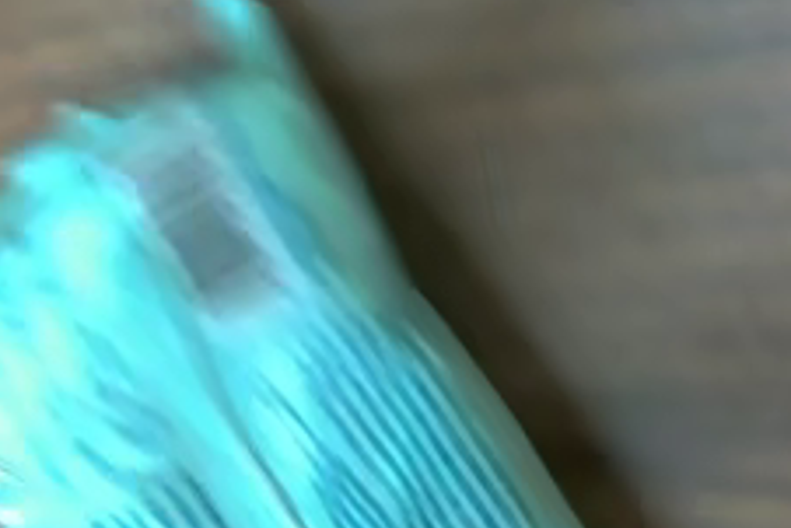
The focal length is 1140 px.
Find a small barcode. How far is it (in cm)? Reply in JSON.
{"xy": [190, 194], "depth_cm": 14.7}
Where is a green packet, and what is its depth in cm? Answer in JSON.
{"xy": [274, 508], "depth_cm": 14.5}
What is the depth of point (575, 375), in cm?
17.0
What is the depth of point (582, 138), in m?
0.164
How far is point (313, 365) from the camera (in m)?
0.144
